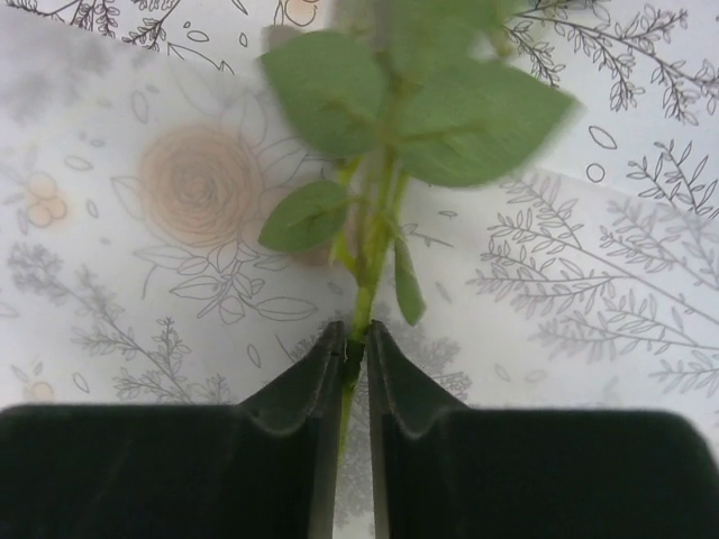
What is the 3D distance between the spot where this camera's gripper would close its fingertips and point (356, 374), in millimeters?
16

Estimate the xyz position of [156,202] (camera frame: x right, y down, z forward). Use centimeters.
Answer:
(-6.7, -2.4, 14.4)

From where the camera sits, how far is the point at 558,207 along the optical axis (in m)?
0.15

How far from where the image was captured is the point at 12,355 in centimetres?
15.2

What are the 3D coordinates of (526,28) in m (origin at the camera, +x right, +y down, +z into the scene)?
(0.052, -0.077, 0.137)

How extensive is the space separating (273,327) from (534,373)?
0.307ft

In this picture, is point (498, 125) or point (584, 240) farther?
point (584, 240)

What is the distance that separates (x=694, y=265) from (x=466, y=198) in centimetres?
8.4

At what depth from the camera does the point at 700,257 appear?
0.495 ft

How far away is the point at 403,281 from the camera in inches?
5.76

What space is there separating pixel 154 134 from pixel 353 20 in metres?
0.07

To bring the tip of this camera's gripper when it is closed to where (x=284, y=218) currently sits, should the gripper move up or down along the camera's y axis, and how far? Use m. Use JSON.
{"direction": "up", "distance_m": 0.036}

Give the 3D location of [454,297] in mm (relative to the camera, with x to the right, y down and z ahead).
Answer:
(32, 8, 152)

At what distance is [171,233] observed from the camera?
146mm

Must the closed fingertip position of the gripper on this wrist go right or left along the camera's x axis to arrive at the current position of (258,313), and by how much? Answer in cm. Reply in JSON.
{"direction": "left", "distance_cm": 3.3}

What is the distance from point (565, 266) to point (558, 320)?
1.9 cm

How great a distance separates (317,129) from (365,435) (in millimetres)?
107

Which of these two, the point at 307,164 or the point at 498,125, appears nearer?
the point at 498,125

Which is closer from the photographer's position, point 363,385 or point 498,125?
point 498,125

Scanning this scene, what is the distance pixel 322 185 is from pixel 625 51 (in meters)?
0.11

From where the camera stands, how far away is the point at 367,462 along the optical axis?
0.531 feet

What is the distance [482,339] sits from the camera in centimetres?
15.4

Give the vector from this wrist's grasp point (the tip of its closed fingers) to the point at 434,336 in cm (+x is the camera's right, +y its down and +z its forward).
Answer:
(2.7, 0.2, 0.5)

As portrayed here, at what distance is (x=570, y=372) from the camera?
157mm

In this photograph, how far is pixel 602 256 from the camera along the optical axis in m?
0.15
